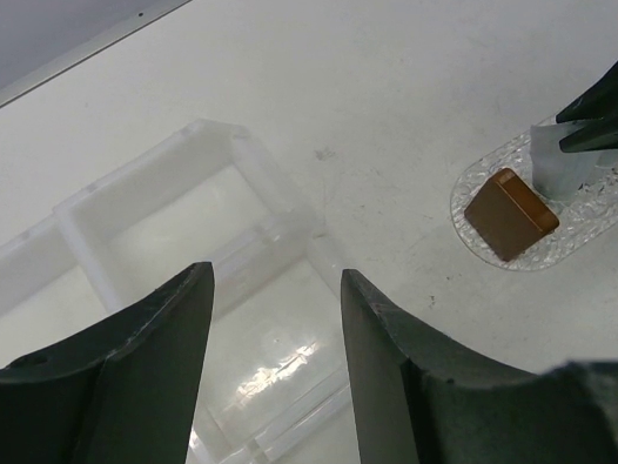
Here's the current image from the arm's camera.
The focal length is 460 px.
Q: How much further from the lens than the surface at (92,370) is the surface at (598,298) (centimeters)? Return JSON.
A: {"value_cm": 34.4}
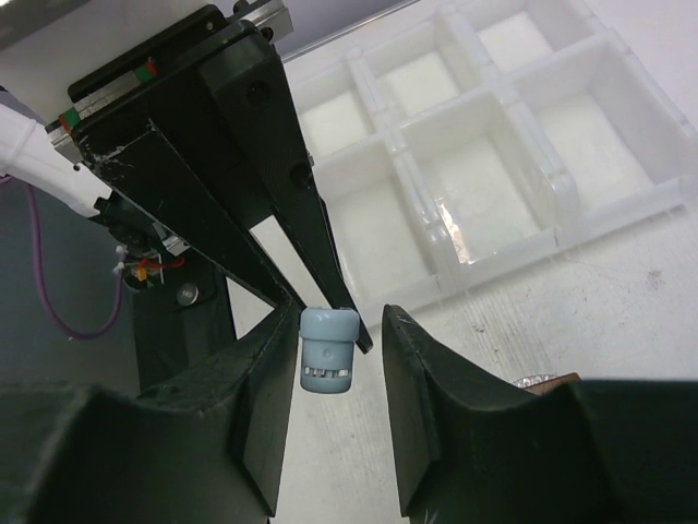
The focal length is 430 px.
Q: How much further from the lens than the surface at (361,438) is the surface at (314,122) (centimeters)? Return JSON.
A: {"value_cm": 15.6}
